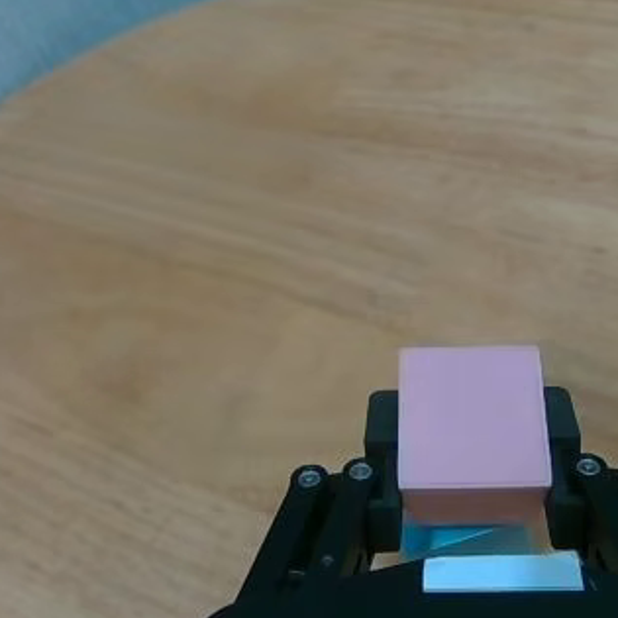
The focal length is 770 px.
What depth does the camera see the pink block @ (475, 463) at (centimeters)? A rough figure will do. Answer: The depth is 14 centimeters.
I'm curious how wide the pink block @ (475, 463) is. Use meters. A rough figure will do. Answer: 0.03 meters or so.
